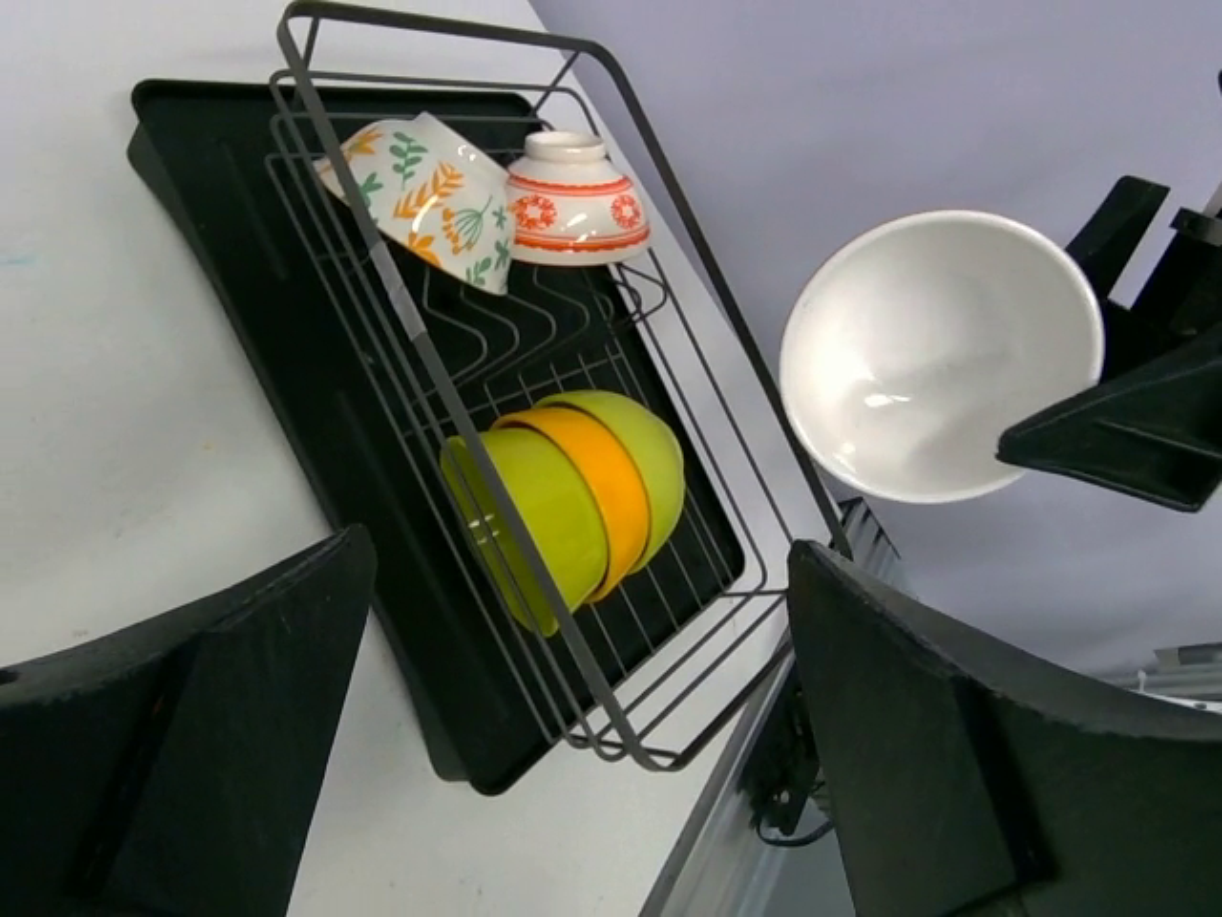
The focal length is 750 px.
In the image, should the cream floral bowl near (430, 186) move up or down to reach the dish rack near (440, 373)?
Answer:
down
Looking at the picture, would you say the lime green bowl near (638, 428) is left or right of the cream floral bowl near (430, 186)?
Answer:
right
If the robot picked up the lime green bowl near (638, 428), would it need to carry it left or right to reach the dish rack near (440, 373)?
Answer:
left
